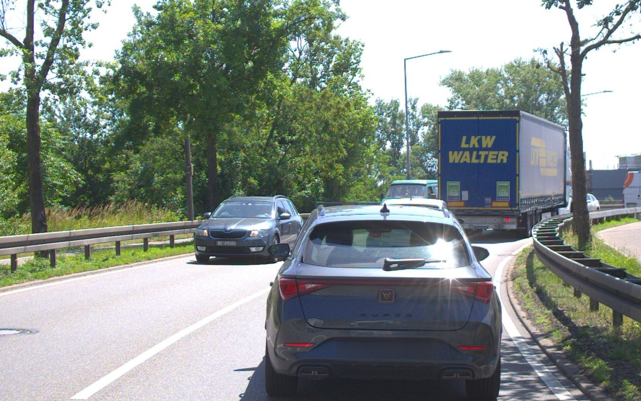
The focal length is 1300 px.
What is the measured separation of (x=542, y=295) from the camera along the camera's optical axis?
18.0m

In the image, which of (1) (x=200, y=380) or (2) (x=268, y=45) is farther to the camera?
(2) (x=268, y=45)

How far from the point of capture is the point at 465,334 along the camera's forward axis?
853 centimetres

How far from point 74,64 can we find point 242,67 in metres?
11.1

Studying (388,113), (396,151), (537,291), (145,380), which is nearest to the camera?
(145,380)

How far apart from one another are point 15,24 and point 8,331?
12967 mm

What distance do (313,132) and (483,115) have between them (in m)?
14.0

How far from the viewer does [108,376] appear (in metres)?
10.8

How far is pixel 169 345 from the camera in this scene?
1298 centimetres

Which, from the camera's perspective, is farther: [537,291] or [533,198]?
[533,198]

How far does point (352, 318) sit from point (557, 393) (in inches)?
95.4

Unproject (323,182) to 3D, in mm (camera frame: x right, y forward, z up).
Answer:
(144, 62901, 871)

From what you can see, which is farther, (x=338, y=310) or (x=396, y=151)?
(x=396, y=151)

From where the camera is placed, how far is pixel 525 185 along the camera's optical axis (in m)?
39.6

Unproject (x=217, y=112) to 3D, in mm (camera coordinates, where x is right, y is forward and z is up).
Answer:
(-2960, 37319, 2495)

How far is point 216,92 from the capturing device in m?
36.6

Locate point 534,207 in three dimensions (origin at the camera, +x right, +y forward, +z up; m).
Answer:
(6.69, 40.75, -0.20)

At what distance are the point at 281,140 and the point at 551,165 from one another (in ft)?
42.8

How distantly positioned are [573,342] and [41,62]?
1569 centimetres

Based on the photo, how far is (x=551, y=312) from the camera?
1582cm

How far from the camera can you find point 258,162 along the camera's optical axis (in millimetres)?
51652

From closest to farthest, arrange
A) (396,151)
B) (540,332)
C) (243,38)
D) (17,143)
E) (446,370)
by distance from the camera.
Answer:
(446,370) → (540,332) → (243,38) → (17,143) → (396,151)

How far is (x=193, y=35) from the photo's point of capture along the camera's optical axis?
36066 millimetres
